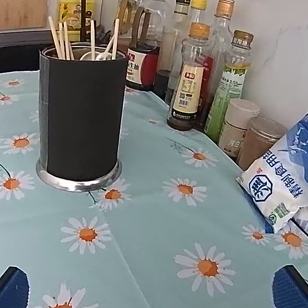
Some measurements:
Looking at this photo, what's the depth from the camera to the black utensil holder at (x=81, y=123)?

Approximately 33.4 cm

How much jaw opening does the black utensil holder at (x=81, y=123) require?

Approximately 9.9 cm

